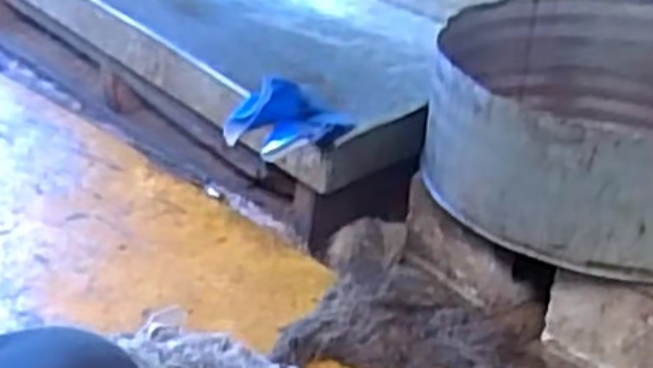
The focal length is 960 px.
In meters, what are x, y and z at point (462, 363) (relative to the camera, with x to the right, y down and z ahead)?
(0.178, 0.234, 1.235)

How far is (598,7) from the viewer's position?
1.536 m

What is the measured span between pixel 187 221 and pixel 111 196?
16.5 centimetres

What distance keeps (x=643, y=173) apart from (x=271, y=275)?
1.922 ft

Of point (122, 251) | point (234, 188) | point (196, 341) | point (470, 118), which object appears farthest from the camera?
point (234, 188)

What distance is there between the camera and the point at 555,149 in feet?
3.671

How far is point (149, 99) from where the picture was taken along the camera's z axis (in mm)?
1781

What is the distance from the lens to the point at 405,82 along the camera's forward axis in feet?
5.779

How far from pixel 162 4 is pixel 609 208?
1399mm

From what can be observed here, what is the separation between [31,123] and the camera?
6.066 ft

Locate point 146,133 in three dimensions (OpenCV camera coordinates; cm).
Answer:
(-34.1, -9.4, 182.8)

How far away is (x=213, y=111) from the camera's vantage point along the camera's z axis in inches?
63.72

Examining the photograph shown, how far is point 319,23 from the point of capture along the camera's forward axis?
6.788 ft

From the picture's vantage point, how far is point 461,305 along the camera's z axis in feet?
4.460

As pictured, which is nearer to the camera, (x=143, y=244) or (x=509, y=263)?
(x=509, y=263)

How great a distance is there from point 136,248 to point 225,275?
0.163m

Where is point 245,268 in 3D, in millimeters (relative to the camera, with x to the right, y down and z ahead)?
(-122, 128, 1442)

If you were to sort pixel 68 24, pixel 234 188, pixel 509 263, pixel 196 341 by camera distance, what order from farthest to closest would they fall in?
pixel 68 24, pixel 234 188, pixel 509 263, pixel 196 341

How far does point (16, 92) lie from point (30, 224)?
1.752 ft

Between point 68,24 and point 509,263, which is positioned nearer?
point 509,263

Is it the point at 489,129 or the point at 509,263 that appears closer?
the point at 489,129

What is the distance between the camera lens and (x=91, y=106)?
1920 mm

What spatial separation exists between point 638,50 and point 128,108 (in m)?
0.935
